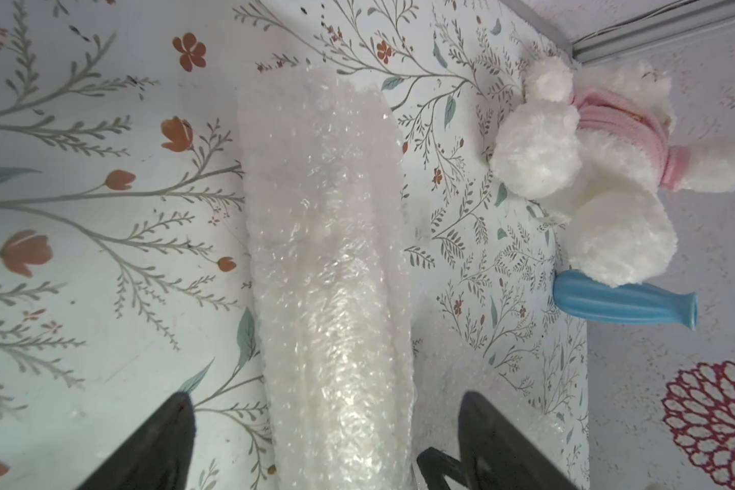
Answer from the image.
> What distance is the white plush toy located at [603, 162] from the camera at?
about 0.349 m
> What's the sideways correction so the jaws line up with the white plush toy located at [603, 162]?
right: 0.281 m
